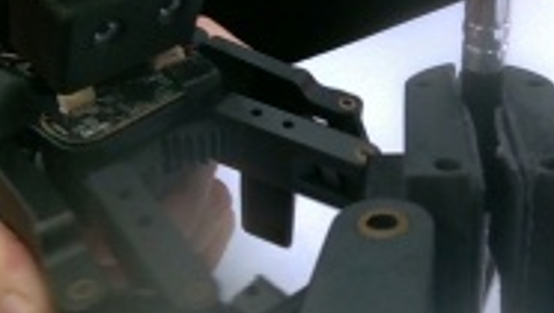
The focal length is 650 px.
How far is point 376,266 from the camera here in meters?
0.065

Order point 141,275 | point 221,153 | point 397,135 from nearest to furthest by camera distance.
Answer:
point 141,275, point 221,153, point 397,135

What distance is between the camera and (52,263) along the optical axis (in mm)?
152

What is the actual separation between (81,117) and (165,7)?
0.115 ft

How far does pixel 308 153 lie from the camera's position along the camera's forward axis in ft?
0.602

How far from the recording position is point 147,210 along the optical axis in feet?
0.527

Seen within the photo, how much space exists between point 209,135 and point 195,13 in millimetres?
35

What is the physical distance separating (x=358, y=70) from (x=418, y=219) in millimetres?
401

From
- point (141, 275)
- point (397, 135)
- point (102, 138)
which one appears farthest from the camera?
point (397, 135)

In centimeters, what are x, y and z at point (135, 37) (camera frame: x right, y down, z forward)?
(-3.6, -3.2, 17.8)

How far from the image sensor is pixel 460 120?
0.087 m

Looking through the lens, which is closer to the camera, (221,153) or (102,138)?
(102,138)

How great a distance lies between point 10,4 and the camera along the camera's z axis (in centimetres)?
17.0

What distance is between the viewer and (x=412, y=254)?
2.58 inches

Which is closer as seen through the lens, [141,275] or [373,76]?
[141,275]

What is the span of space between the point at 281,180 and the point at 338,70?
290 millimetres

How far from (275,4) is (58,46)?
38.03 inches

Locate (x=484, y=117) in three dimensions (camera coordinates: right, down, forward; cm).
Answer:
(3.1, -0.6, 9.2)

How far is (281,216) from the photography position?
228mm

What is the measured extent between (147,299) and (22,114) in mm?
65

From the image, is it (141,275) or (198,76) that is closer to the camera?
(141,275)

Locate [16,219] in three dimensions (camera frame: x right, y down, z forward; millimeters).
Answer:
(-58, 14, 168)

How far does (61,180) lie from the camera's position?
0.576ft
